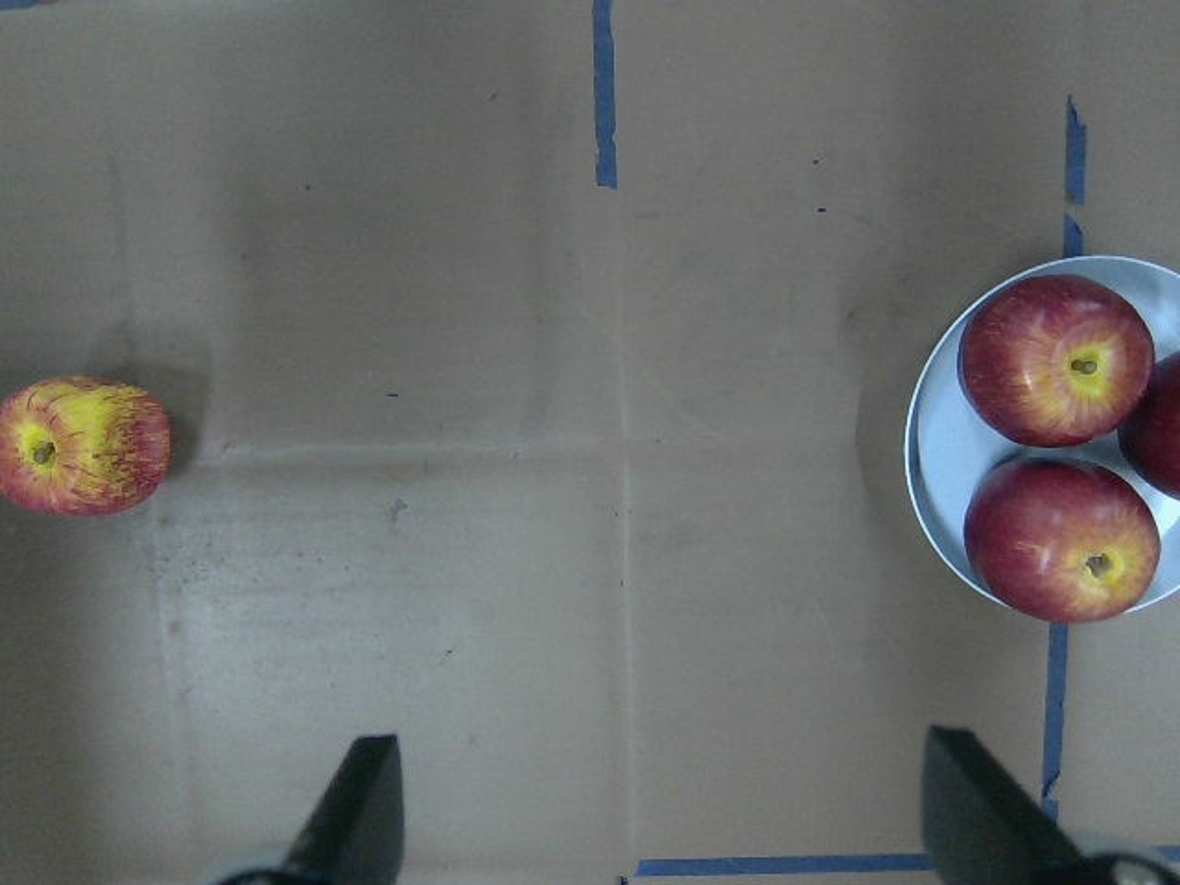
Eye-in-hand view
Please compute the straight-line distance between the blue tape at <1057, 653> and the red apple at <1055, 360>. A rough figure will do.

A straight line from the blue tape at <1057, 653> to the red apple at <1055, 360> would be 0.18 metres long.

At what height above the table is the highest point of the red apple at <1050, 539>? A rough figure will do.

The top of the red apple at <1050, 539> is 0.07 metres above the table.

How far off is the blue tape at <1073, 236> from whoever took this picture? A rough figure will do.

The camera is separated from the blue tape at <1073, 236> by 0.43 metres.

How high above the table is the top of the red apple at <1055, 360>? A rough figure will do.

Measured up from the table, the highest point of the red apple at <1055, 360> is at 0.07 metres.

